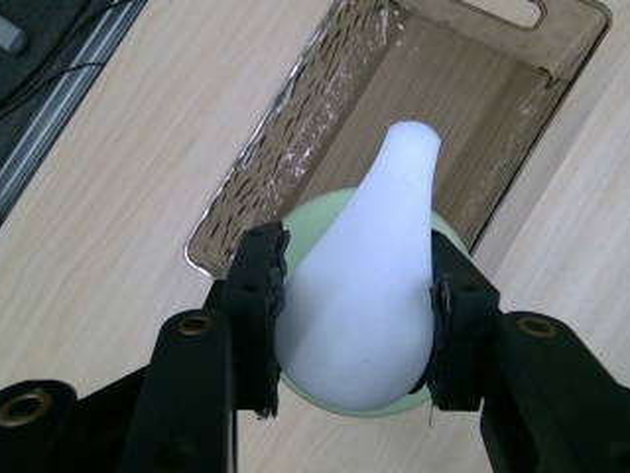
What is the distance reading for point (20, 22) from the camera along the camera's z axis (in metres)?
1.14

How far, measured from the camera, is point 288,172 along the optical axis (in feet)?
1.14

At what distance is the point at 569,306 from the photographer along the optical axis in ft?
1.02

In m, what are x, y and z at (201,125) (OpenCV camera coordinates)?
(-0.098, -0.096, 0.366)

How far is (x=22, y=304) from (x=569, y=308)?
1.469 feet

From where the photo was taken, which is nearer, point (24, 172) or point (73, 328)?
point (73, 328)

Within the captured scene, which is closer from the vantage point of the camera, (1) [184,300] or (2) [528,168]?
(2) [528,168]

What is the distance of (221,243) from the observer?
1.051 feet

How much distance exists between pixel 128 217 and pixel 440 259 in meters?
0.33

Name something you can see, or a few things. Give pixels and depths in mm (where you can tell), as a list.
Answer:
- green shoulder (323, 211)
- bin (280, 148): 326 mm

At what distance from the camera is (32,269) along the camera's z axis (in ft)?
1.23

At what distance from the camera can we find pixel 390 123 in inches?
13.44

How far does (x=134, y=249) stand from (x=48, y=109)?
0.99 m

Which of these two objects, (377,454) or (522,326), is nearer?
(522,326)

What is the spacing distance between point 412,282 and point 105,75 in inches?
15.60

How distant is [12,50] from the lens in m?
1.10

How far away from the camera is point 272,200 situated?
0.35 m

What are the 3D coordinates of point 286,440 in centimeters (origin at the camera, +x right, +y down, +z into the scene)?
(-2.2, 15.7, 32.7)
